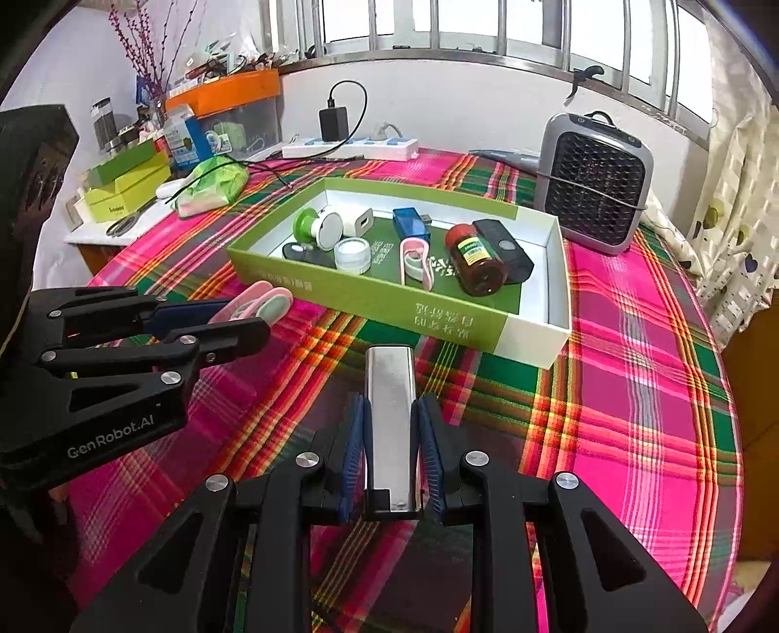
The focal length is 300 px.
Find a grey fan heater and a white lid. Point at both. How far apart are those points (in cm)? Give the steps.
Grey fan heater: at (593, 168), depth ≈ 19.6 cm
White lid: at (353, 251), depth ≈ 21.4 cm
Difference in the image plane ≈ 23.1 cm
Depth difference = 21.4 − 19.6 = 1.8 cm
Distance = √(difference in the image plane² + depth difference²) = √(23.1² + 1.8²) = 23.2 cm
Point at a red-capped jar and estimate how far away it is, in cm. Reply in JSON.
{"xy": [482, 273], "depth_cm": 18.7}
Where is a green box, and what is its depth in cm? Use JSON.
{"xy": [531, 335], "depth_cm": 14.8}
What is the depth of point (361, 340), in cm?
18.2
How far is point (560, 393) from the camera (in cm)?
14.9
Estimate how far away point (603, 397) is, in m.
0.143
